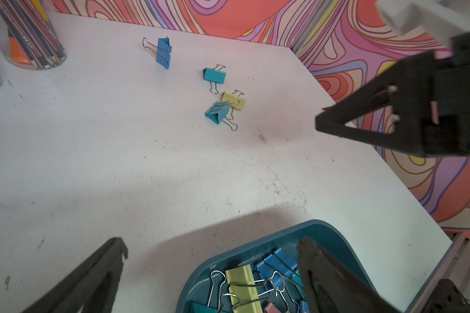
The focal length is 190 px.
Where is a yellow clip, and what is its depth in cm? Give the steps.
Position in the image: (229, 96)
Edge pixels: (223, 93), (244, 102)
Apparent span = √((244 − 223)² + (102 − 93)²) = 23 px
Real span ≈ 5.1 cm
Depth = focal length × real span / apparent span = 190 × 5.1 / 23 = 42.1 cm
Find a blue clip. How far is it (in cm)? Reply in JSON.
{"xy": [162, 52], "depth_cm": 39.9}
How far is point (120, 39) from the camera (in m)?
0.424
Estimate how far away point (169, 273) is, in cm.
22.2
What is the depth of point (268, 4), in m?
0.611
